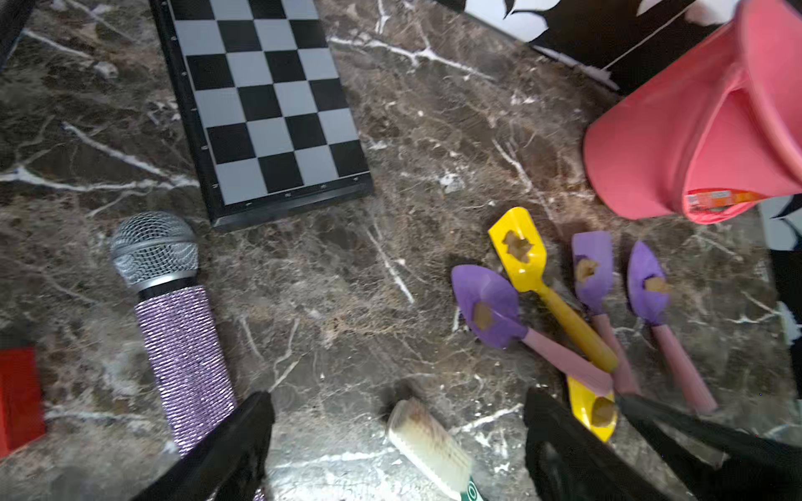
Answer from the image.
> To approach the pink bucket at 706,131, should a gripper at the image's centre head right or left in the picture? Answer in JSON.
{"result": "right"}
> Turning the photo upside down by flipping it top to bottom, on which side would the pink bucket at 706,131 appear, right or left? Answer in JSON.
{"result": "right"}
